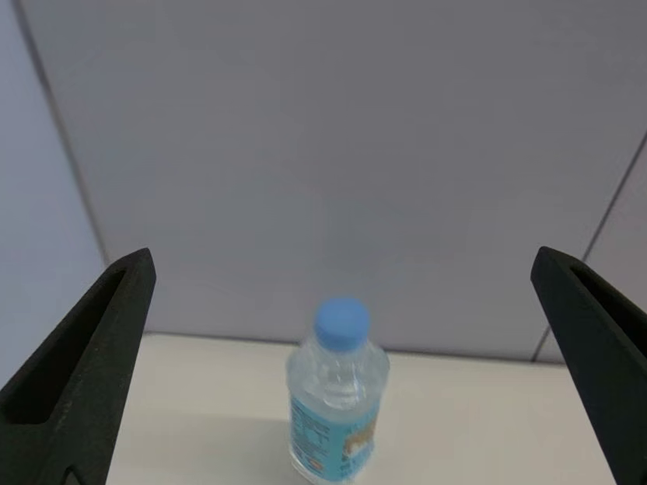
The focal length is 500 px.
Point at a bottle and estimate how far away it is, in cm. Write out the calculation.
Location: (337, 364)
Endpoints: (288, 385), (379, 403)
Size in the image = √((379 − 288)² + (403 − 385)²) = 93 px
Actual size ≈ 6.0 cm
Depth = focal length × actual size ÷ size in the image = 500 × 6.0 ÷ 93 = 32.3 cm
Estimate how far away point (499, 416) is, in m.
0.45
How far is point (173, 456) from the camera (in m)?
0.42
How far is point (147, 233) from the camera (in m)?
0.43
